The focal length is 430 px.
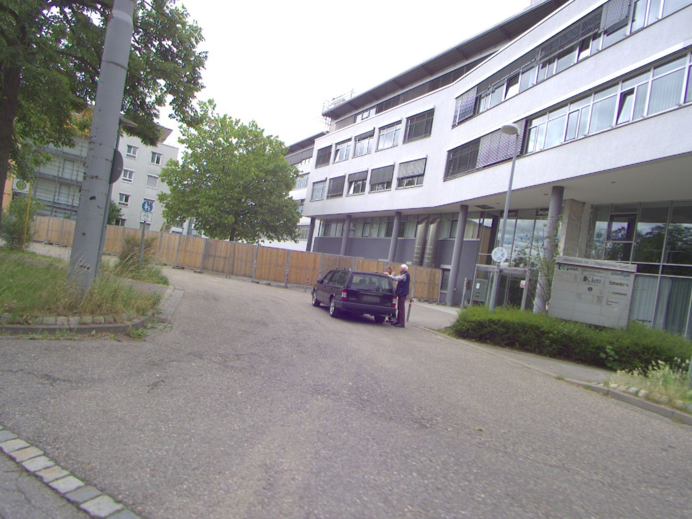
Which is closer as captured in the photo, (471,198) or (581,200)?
(581,200)

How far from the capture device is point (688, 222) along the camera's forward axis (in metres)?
21.7

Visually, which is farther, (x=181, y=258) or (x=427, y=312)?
(x=181, y=258)

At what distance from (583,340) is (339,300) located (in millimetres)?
6215

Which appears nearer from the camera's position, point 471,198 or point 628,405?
point 628,405

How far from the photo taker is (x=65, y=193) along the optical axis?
4755 cm

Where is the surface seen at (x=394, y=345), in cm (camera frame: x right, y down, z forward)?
(104, 178, 918)

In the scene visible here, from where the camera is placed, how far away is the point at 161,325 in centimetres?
788

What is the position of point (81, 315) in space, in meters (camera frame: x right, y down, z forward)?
(-4.18, 0.86, 6.54)

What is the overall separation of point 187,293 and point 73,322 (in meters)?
7.00

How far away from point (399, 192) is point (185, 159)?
65.7 feet

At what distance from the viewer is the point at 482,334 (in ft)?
38.1

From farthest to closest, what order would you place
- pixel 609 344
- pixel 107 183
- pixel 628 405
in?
pixel 609 344, pixel 107 183, pixel 628 405

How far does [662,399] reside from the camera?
639 cm

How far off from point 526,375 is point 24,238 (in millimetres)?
23630

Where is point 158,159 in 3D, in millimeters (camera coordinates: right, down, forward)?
(-23809, -12141, 53332)

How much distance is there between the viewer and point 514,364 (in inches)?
352

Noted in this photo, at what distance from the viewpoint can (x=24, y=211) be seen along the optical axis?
2245cm

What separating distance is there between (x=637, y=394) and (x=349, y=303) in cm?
687

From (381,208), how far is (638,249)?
1750 cm

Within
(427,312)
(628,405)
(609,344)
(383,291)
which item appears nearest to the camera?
(628,405)

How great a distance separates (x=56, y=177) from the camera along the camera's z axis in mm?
45737

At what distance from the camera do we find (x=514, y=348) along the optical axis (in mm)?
11452
